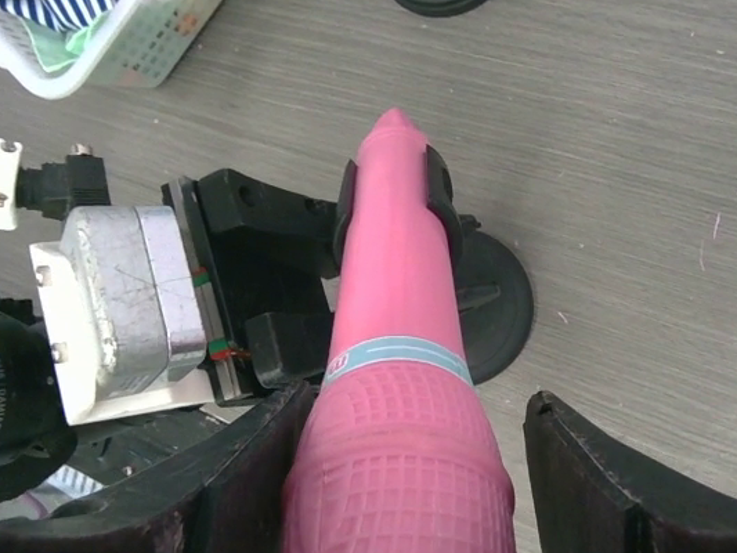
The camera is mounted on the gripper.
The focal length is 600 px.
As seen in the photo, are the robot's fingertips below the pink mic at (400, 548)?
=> no
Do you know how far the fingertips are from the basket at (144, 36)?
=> 42.0 centimetres
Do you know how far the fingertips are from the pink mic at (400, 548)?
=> 6.0 centimetres
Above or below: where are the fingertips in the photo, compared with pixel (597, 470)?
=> above
